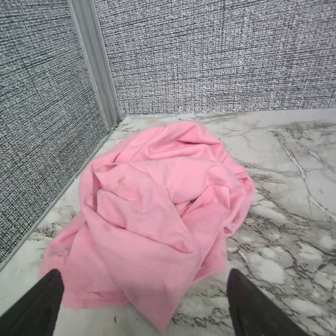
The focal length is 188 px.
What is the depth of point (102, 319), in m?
0.17
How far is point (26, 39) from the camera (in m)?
0.32
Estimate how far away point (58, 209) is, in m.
0.29
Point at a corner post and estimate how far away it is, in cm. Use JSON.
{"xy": [95, 73], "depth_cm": 48.0}
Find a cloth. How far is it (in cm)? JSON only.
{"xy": [149, 203], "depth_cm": 18.3}
